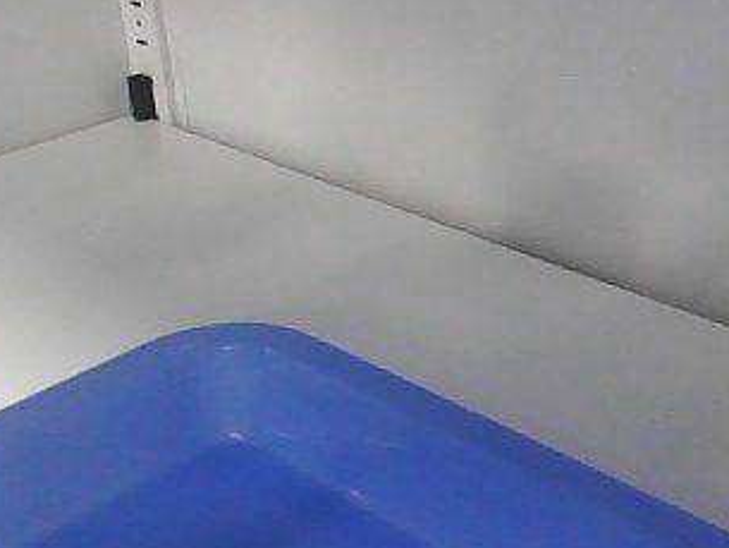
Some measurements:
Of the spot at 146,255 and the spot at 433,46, the spot at 433,46 is higher.
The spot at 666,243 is 5.2 cm above the table.
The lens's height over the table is 21.3 cm.
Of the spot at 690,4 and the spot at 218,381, the spot at 690,4 is higher.
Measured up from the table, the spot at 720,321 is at 3.1 cm.
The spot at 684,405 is 0.0 cm above the table.
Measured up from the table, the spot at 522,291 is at 2.0 cm.
